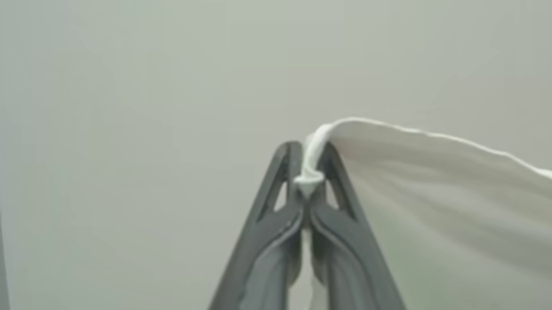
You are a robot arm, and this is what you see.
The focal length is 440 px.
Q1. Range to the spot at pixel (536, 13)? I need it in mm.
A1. Around 594 mm.

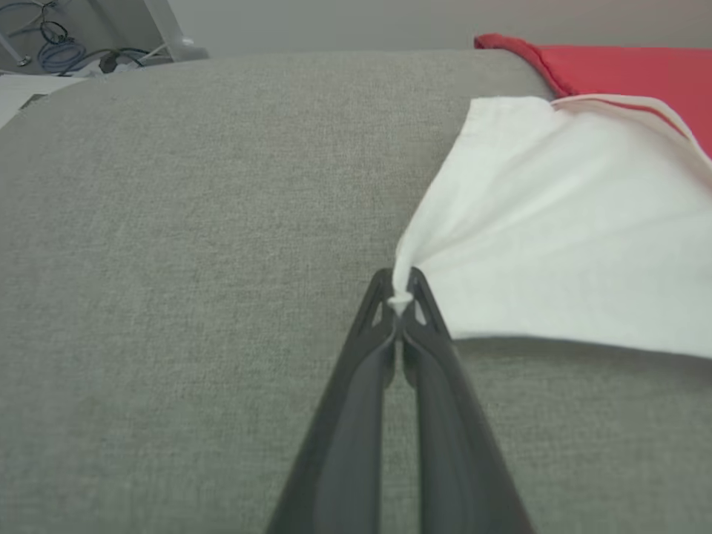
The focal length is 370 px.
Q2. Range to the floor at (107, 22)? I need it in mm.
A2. Around 974 mm.

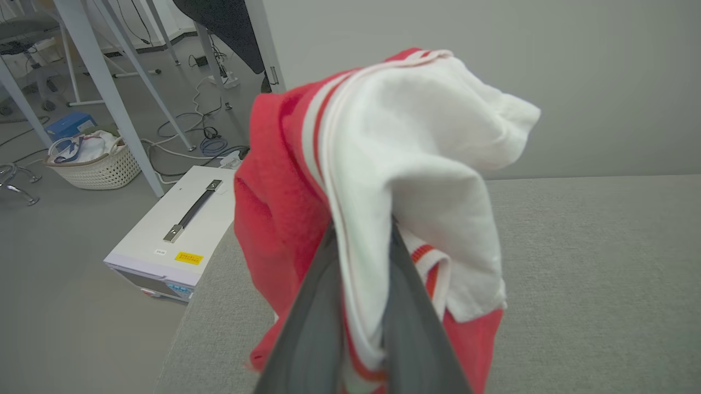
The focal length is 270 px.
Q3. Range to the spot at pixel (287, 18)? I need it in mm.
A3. Around 430 mm.

